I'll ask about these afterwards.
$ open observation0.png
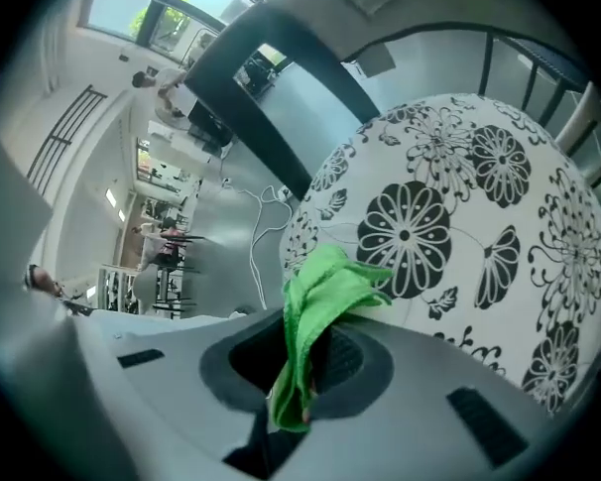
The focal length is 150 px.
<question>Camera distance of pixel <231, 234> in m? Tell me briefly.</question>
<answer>Around 1.30 meters.</answer>
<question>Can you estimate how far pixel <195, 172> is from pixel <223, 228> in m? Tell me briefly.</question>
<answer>Estimated: 3.35 meters.</answer>
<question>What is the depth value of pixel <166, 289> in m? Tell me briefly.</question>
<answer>1.43 meters.</answer>
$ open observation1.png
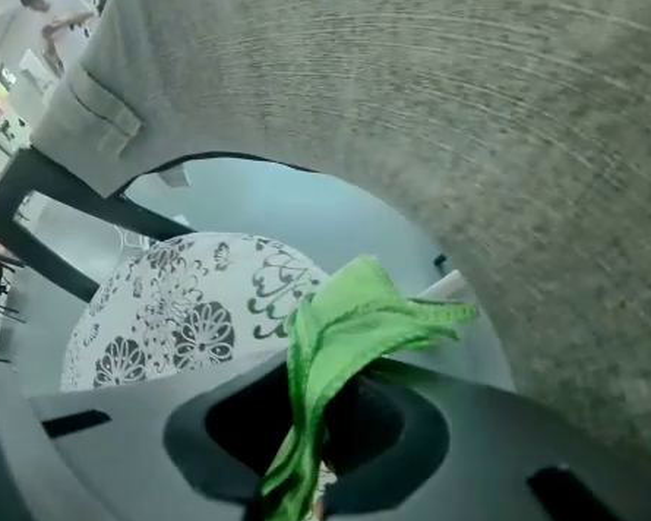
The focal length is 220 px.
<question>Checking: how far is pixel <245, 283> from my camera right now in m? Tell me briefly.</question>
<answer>0.20 meters or so.</answer>
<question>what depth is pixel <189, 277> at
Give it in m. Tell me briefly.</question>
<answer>It's roughly 0.21 meters from the lens.</answer>
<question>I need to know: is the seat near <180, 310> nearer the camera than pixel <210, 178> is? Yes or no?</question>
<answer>yes</answer>
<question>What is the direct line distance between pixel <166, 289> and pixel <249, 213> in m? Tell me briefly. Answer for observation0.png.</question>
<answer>I get 1.51 meters.</answer>
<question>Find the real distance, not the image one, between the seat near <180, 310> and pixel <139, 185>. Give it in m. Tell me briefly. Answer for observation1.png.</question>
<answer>About 1.43 meters, straight-line.</answer>
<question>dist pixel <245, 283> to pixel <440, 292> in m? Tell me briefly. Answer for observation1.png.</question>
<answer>About 0.36 meters, straight-line.</answer>
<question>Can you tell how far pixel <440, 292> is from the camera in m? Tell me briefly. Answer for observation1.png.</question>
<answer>Close to 0.40 meters.</answer>
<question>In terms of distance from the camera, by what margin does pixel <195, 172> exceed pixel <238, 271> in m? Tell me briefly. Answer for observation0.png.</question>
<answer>About 2.28 meters.</answer>
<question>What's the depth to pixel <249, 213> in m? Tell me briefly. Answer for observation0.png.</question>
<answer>1.17 meters or so.</answer>
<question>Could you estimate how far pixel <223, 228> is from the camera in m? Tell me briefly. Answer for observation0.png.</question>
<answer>The camera is 1.43 meters from pixel <223, 228>.</answer>
